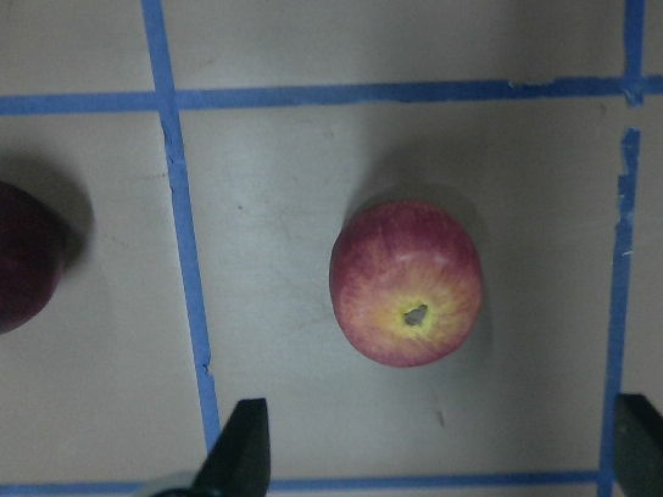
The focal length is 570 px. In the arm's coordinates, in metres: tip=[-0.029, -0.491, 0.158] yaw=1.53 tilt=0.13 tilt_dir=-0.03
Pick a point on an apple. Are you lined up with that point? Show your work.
Apple: at (405, 260)
Where the gripper would land: (422, 289)
Error right in the picture ~ -0.008 m
Error up in the picture ~ 0.014 m
Picture right, in the arm's axes = (cos(yaw), sin(yaw)) = (cos(1.53), sin(1.53)) = (0.041, 0.999)
Picture up, in the arm's axes = (-sin(yaw), cos(yaw)) = (-0.999, 0.041)
Move = error right * picture right + error up * picture up = -0.008 * (0.041, 0.999) + 0.014 * (-0.999, 0.041) = (-0.014, -0.007) m
New position = tip + move = (-0.029, -0.491) + (-0.014, -0.007) = (-0.043, -0.498) m
Distance to move = sqrt((-0.014)**2 + (-0.007)**2) = 0.016 m
Lined up (within 0.02 m)? 0.016 < 0.02, so yes
